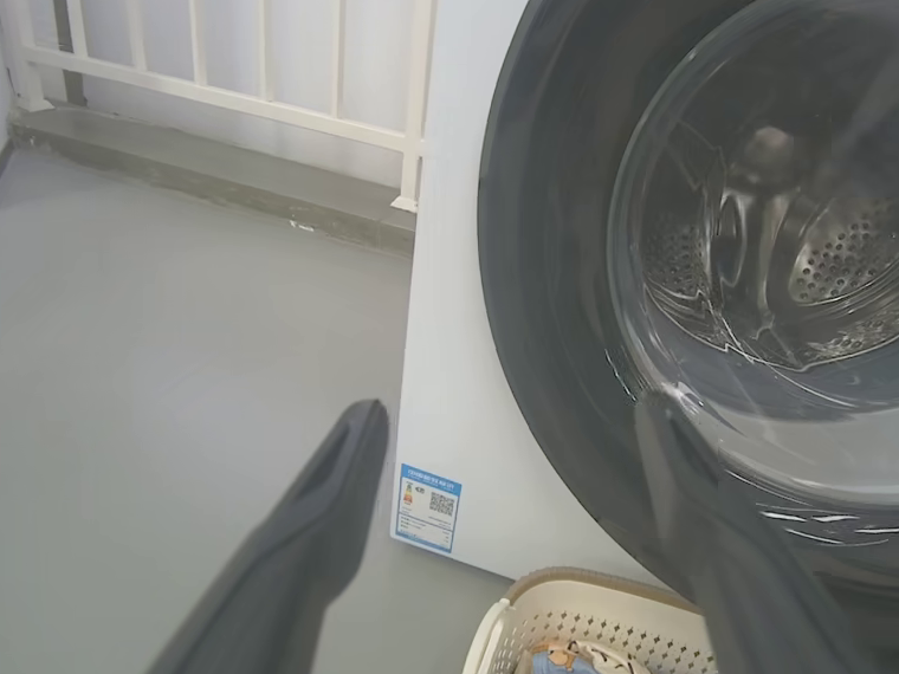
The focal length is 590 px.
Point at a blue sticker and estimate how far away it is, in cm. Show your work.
Pixel: (425, 507)
Endpoints: (396, 504), (457, 513)
Size in pixels = sqrt((457 - 396)^2 + (513 - 504)^2) = 62 px
Actual size ≈ 6.9 cm
Distance = focal length * actual size / size in pixels = 590 * 6.9 / 62 = 65.7 cm
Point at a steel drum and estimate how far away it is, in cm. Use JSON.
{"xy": [835, 248], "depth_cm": 44.4}
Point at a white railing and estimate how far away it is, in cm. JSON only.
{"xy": [264, 15], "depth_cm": 128.4}
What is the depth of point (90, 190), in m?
1.388
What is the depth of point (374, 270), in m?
1.308
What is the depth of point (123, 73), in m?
1.450
